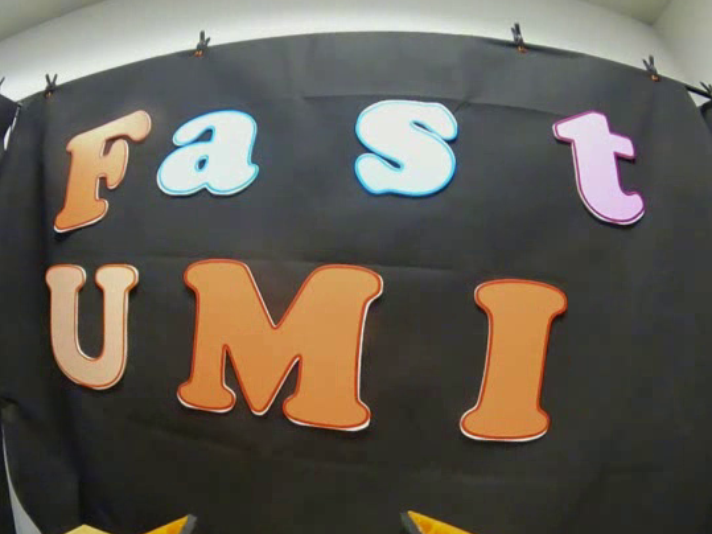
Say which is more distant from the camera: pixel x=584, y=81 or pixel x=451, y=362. pixel x=584, y=81
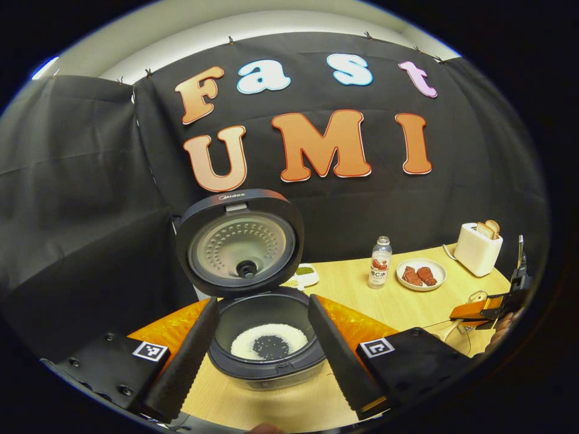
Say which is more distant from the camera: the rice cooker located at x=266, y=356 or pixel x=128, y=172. pixel x=128, y=172
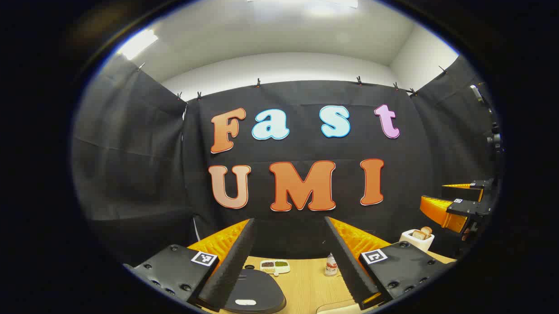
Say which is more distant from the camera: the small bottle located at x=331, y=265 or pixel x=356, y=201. pixel x=356, y=201
